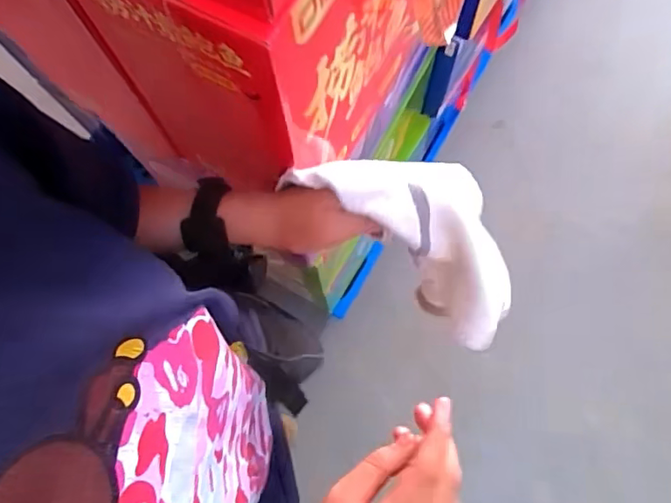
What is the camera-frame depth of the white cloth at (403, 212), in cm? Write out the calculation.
Edge pixels: (288, 170), (491, 344)
Actual span parallel to the image plane ≈ 22.4 cm
Span in pixels = √((491 - 288)² + (344 - 170)²) = 267 px
Focal length ≈ 550 px
Distance = focal length × actual span / span in pixels = 550 × 22.4 / 267 = 46.1 cm
